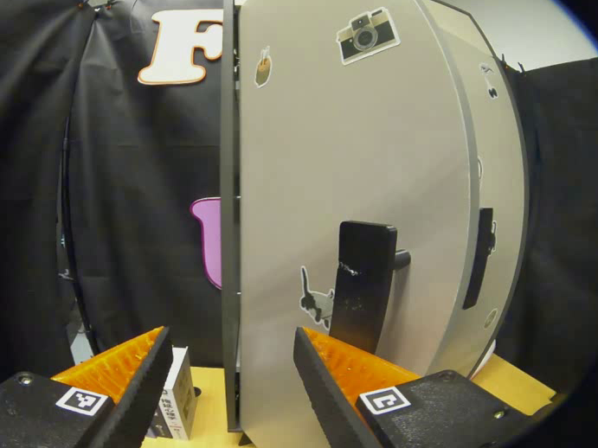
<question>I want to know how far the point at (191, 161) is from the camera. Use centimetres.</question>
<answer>60.5cm</answer>
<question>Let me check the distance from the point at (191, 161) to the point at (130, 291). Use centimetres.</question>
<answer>42.9cm</answer>
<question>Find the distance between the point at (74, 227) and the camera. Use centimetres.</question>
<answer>52.0cm</answer>
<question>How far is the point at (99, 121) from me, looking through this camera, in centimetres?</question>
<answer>51.9cm</answer>
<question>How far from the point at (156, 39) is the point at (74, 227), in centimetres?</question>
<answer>62.6cm</answer>
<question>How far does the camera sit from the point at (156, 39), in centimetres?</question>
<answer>51.4cm</answer>
